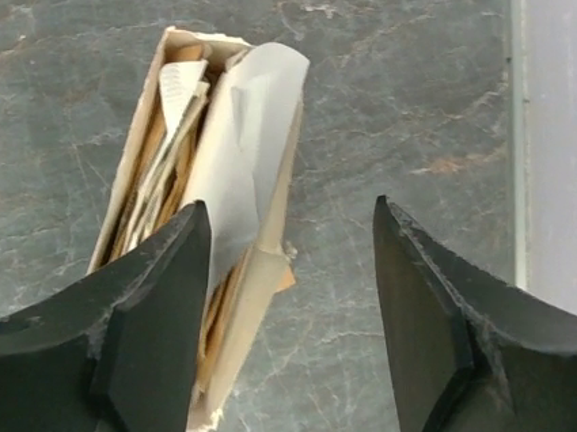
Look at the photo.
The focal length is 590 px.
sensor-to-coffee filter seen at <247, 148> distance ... 0.20m
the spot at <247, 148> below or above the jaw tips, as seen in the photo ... above
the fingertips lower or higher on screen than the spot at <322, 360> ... higher
